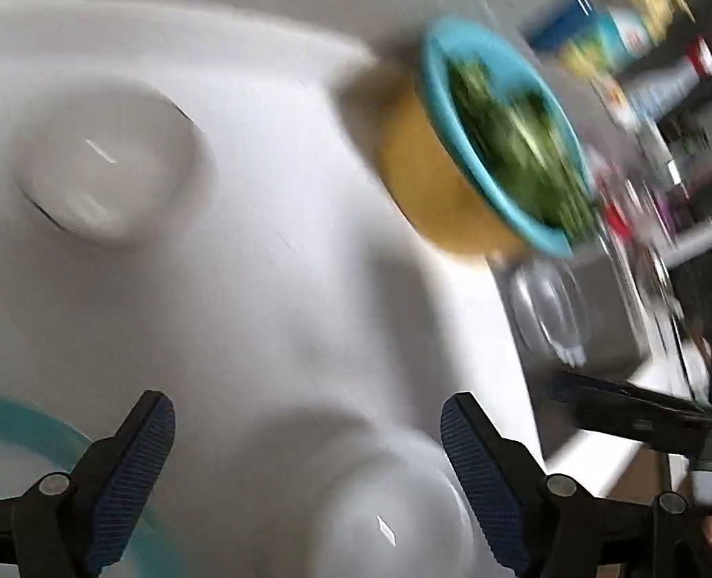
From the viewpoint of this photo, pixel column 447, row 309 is 46.9 centimetres away.
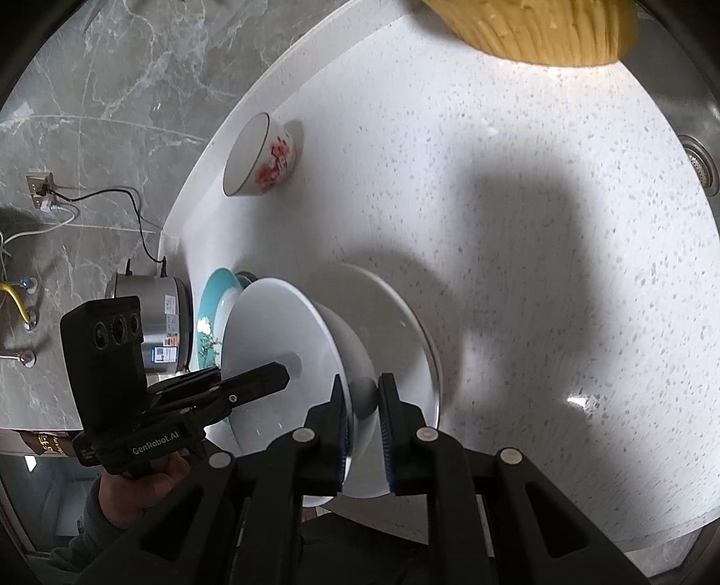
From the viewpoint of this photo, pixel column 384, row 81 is 22.8 centimetres away.
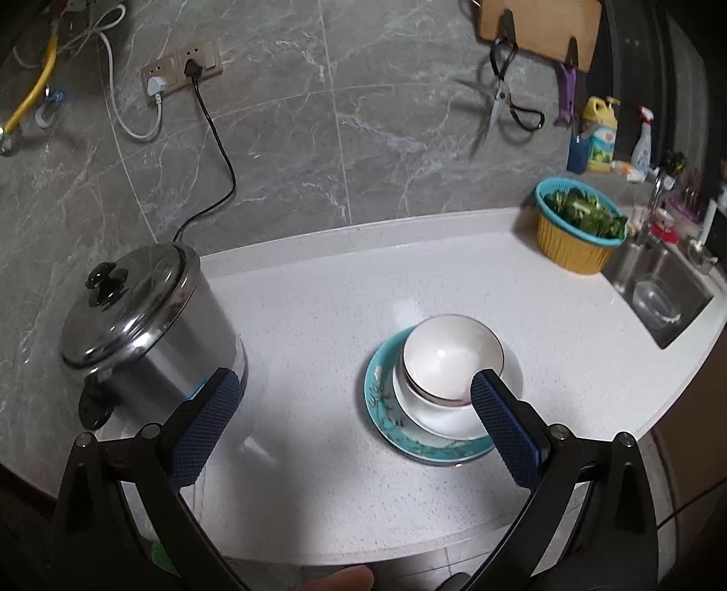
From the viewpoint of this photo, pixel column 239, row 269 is 65.2 centimetres away.
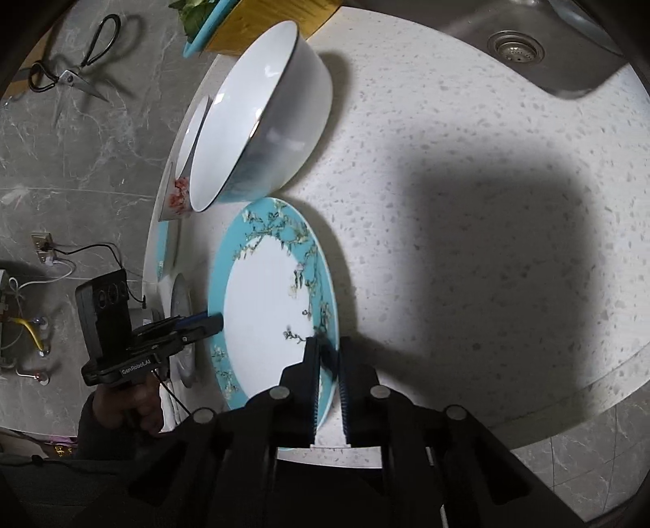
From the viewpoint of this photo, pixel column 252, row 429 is 6.4 centimetres away.
